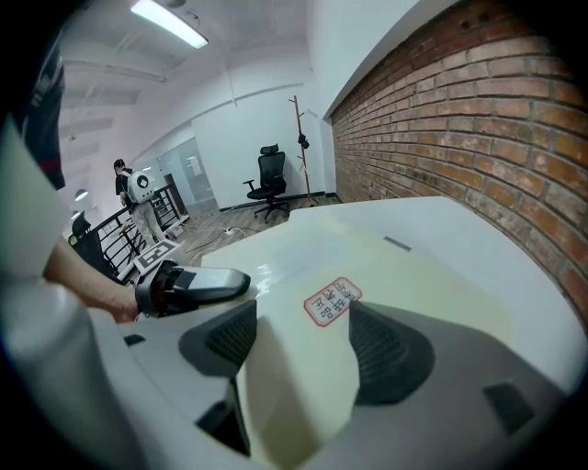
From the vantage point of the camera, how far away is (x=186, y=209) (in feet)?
10.402

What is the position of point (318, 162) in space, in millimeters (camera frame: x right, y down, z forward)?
(390, -1324, 2471)

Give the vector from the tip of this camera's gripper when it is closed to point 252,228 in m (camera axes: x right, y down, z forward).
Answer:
(-0.692, -0.096, 1.939)

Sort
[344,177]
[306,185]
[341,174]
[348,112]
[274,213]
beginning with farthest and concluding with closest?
[306,185] > [274,213] > [341,174] > [344,177] > [348,112]

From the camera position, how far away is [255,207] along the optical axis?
2.865 meters

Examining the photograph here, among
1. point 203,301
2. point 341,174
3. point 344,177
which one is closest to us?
point 203,301

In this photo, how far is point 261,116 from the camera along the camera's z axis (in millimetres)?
2049

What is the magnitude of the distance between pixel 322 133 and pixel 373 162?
1690 millimetres

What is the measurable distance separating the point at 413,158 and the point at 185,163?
4062 mm

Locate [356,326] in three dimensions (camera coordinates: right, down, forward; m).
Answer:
(0.042, 0.069, 0.083)

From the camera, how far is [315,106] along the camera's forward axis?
1961mm

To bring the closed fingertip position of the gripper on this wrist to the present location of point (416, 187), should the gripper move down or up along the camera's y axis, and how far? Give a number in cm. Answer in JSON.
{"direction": "up", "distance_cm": 26.6}

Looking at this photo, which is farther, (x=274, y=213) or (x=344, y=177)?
(x=274, y=213)

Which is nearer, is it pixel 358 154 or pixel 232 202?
pixel 358 154

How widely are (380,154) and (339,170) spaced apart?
1.399m

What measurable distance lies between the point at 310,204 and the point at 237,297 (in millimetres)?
2474

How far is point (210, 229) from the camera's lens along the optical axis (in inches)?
90.37

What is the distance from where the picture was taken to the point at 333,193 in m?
2.704

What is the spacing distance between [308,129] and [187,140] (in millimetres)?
2695

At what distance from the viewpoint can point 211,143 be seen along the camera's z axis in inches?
89.57

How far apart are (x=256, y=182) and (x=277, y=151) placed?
2.523 ft

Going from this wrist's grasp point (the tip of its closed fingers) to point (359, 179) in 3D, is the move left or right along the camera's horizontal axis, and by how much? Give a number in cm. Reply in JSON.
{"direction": "right", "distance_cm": 64.7}

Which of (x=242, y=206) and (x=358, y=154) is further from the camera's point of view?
(x=242, y=206)

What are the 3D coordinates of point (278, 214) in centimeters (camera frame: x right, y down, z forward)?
(-32.8, -28.5, 233.9)

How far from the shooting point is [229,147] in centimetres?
232.4

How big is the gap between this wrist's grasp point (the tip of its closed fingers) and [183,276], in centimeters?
12.5

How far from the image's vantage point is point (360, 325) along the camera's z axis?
78 mm
